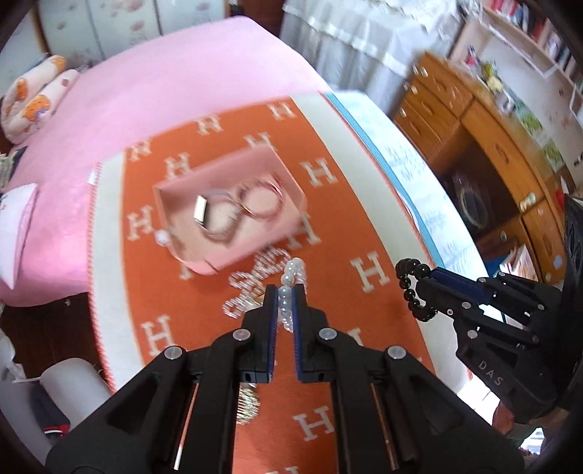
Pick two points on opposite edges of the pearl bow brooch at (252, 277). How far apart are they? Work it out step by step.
Physical size ≈ 10.6 cm
Edge pixels: (225, 313), (276, 247)
Apparent size = √((276 - 225)² + (313 - 247)²) = 83 px
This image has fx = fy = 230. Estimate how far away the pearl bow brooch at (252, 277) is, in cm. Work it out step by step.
Depth = focal length · physical size / apparent size = 230 · 10.6 / 83 = 29.4 cm
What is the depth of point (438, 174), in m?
1.092
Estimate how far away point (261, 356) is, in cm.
6.5
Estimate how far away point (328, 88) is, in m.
0.669
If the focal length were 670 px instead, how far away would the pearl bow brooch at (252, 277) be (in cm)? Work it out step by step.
Depth = focal length · physical size / apparent size = 670 · 10.6 / 83 = 85.6 cm
